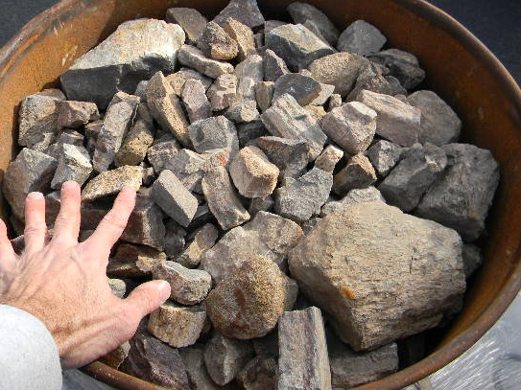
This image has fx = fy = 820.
1. Before I do anything, I need to know how wide the angular gray rock at column 365, row 272 is. Report lengths in centimeters.
17.9cm
2. Need the small rock fragment at column 296, row 45's length. Report lengths in centimeters.
8.6cm
